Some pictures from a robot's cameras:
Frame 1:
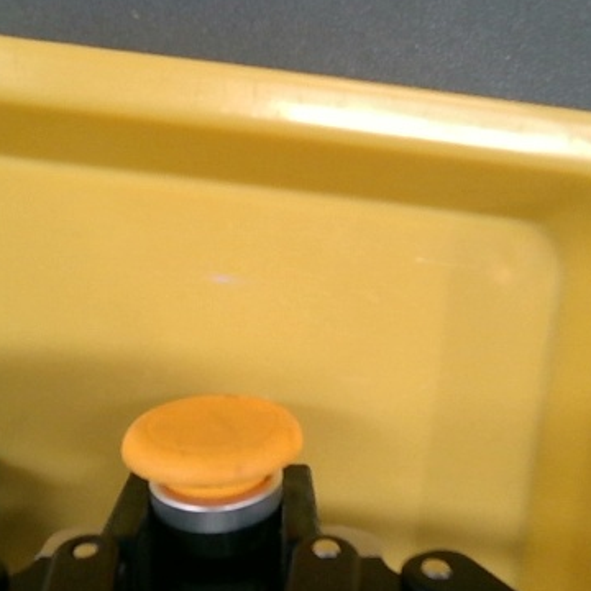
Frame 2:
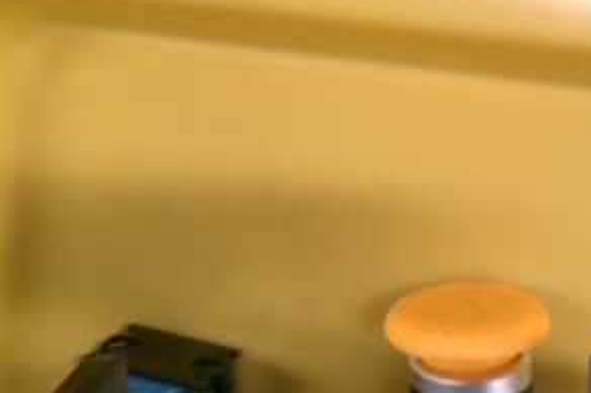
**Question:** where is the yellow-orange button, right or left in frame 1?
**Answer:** Left.

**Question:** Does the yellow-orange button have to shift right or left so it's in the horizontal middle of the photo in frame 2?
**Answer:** Left.

